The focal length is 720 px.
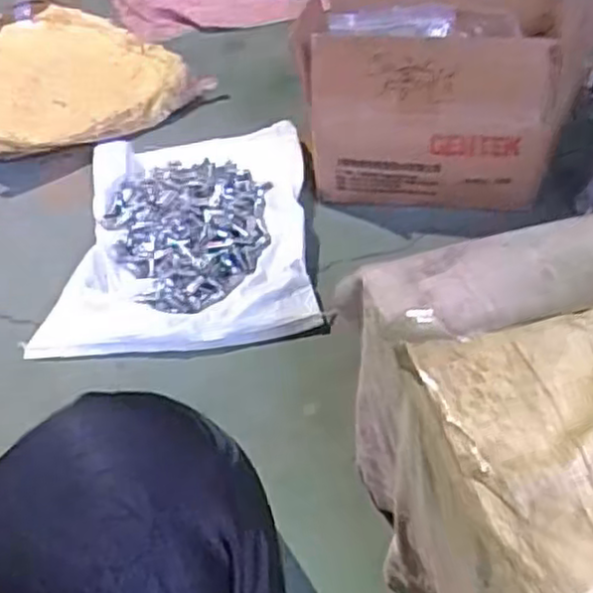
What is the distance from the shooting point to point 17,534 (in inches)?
11.16

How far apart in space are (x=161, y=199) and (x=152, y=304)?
0.252m

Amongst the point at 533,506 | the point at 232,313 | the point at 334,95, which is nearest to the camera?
the point at 533,506

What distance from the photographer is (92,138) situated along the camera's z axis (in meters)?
1.412

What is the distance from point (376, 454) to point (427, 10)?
76.6 centimetres

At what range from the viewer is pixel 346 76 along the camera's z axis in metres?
1.045

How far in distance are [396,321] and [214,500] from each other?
9.97 inches

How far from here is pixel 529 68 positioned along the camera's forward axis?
39.02 inches

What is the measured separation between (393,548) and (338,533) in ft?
0.329

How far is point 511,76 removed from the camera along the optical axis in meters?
1.002

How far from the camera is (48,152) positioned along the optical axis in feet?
4.491

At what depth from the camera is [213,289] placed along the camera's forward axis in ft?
3.320

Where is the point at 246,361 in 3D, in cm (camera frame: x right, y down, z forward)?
(-6.4, 8.3, 93.4)

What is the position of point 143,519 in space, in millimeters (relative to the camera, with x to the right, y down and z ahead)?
(-59, 86, 280)

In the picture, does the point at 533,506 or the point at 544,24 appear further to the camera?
the point at 544,24

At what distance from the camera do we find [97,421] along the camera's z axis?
310 mm

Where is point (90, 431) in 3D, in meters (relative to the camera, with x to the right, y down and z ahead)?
(-0.086, 0.056, 0.304)

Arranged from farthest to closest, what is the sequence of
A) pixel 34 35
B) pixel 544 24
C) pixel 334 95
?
pixel 34 35 > pixel 544 24 > pixel 334 95

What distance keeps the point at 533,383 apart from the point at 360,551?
330 mm

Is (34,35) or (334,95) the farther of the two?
(34,35)

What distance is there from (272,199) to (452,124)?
32.3 centimetres

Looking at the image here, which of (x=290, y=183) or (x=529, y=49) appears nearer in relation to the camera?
(x=529, y=49)

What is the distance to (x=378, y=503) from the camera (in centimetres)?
70.2
